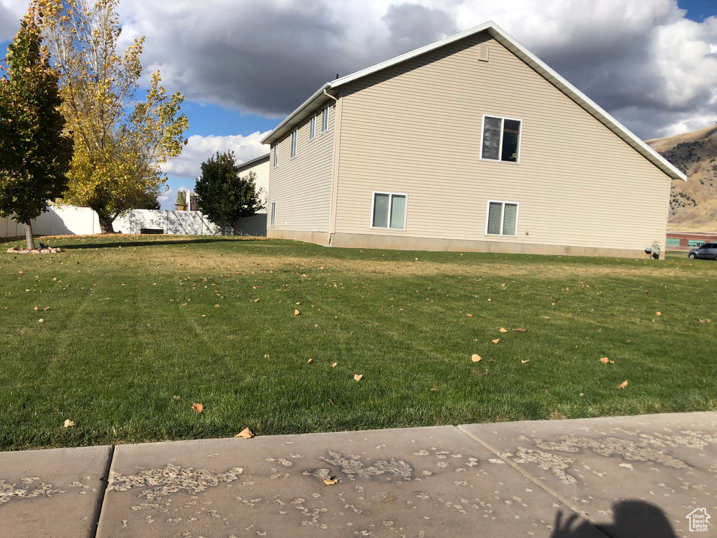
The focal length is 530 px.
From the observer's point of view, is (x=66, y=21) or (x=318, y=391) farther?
(x=66, y=21)

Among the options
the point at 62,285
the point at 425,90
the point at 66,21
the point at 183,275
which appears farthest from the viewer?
the point at 66,21

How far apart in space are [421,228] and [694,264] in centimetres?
1068

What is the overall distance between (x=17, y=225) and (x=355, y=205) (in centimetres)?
2352

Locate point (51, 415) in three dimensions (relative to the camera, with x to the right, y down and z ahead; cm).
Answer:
(-207, 99, 358)

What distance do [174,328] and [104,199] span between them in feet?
83.2

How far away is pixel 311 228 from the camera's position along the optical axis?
22.6 m

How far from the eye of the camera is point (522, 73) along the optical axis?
21422 millimetres

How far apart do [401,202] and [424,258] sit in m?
4.56

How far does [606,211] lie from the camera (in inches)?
898

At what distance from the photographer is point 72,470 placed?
2.90 meters

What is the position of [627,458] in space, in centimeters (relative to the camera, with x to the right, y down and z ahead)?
(174, 123, 343)

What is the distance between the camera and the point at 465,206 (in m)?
21.3

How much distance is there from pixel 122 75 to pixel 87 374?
25.9m

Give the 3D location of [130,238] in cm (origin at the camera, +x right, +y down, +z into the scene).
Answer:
(-1060, -142, 2466)

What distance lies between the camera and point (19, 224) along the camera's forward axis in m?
32.5

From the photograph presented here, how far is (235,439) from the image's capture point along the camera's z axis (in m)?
3.45

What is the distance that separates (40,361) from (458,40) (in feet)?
64.2

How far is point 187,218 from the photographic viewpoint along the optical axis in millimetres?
39125

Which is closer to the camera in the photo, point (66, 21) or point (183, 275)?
point (183, 275)

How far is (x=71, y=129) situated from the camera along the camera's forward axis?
24922 mm

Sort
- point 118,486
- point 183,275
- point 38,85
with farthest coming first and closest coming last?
point 38,85, point 183,275, point 118,486

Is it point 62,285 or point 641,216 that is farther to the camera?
point 641,216
